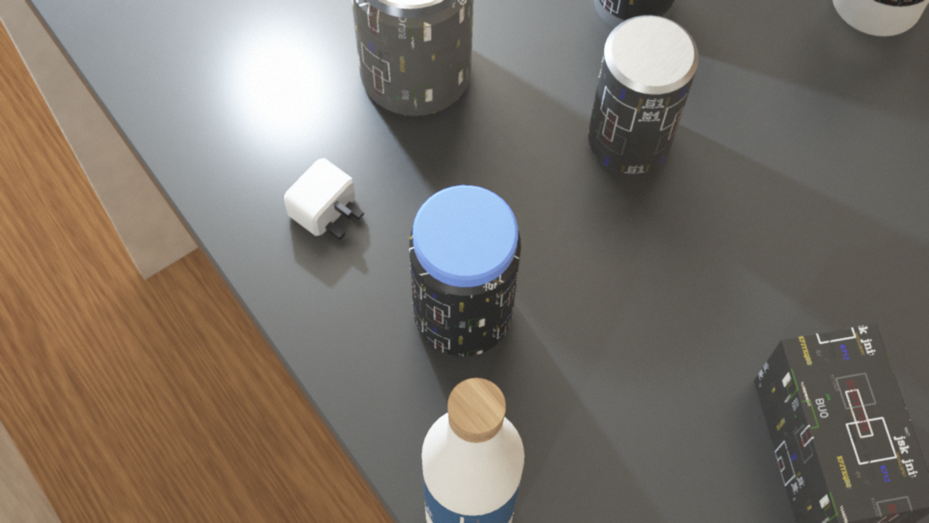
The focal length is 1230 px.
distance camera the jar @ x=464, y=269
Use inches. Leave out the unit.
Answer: 30.5
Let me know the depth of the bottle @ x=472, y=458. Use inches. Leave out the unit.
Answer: 26.5
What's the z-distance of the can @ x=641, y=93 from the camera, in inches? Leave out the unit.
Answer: 33.6
